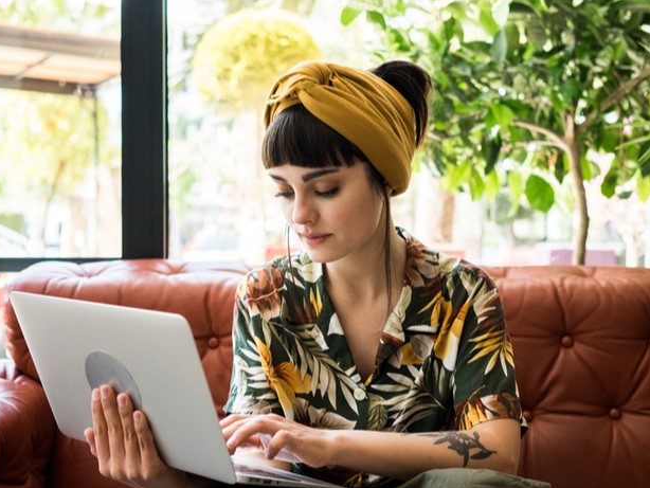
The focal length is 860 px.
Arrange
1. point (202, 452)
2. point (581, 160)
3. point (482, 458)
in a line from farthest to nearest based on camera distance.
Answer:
point (581, 160) → point (482, 458) → point (202, 452)

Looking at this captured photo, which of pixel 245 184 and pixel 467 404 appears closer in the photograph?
pixel 467 404

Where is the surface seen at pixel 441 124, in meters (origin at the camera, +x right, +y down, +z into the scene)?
(0.32, -0.32, 2.32)

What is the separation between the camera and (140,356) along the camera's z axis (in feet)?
3.58

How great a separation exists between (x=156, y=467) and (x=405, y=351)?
49 cm

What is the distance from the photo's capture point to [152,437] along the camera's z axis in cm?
117

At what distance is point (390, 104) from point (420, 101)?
0.41 feet

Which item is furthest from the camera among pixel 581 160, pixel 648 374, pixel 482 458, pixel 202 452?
pixel 581 160

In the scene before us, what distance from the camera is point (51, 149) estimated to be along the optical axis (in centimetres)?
253

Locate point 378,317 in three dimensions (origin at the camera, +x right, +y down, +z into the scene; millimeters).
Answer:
(95, 129, 1526)

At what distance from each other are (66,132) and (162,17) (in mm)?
442

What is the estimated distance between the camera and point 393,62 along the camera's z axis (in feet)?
5.07

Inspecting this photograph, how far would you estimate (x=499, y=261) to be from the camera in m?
2.75

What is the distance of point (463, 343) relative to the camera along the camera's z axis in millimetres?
1425

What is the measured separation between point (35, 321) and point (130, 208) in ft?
4.14

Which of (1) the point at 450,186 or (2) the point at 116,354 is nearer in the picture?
(2) the point at 116,354

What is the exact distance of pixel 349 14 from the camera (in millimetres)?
2245

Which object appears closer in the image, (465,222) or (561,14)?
(561,14)

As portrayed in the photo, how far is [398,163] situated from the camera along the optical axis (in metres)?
1.43

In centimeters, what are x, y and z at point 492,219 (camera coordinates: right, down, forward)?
(54, -8, 275)

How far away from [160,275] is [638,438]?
1188mm

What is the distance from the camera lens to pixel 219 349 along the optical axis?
6.79 ft

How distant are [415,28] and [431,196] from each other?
585mm
